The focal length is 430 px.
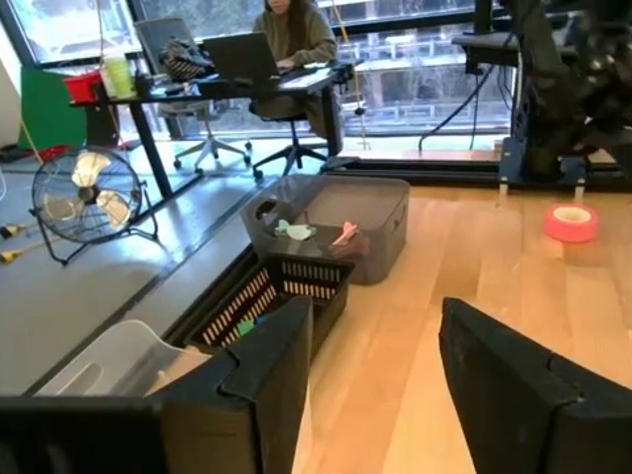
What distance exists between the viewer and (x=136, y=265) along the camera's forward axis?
7.502 ft

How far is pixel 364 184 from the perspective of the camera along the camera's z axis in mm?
576

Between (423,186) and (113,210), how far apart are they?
86.99 inches

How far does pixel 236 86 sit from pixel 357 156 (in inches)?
58.42

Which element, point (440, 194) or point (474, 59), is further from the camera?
point (474, 59)

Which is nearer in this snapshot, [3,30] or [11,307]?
[11,307]

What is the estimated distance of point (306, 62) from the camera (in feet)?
7.775

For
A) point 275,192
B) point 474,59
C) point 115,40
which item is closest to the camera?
point 275,192

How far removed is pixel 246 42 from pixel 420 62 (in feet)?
4.913

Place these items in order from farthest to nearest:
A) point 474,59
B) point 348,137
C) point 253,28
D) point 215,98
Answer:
point 348,137 → point 253,28 → point 215,98 → point 474,59

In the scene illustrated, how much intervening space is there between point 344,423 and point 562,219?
383mm

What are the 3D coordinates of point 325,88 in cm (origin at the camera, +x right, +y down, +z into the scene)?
(5.3, -76.7, 221.4)

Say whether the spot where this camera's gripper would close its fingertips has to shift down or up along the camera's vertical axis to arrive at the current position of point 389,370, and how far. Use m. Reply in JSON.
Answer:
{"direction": "down", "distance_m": 0.106}

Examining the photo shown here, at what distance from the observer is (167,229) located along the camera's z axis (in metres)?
2.599

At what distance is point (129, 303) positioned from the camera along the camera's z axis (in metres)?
1.985

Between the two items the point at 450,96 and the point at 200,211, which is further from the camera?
the point at 450,96

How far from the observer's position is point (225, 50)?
7.098 feet

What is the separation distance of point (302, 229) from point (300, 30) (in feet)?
7.080

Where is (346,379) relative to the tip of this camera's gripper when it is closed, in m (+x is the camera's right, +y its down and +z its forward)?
(0.014, 0.113, 0.286)

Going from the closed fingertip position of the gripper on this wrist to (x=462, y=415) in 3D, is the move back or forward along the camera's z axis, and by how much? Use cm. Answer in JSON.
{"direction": "back", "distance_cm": 2.0}

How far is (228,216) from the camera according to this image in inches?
104.47

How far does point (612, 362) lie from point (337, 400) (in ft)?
0.808

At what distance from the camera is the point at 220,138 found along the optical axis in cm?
362.8

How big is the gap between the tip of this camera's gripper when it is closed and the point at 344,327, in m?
0.356

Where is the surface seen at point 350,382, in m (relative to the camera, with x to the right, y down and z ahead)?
(0.033, 0.135, 0.392)

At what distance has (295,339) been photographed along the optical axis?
8.1 centimetres

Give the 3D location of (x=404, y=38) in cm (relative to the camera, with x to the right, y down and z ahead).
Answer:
(63.8, -141.8, 302.7)
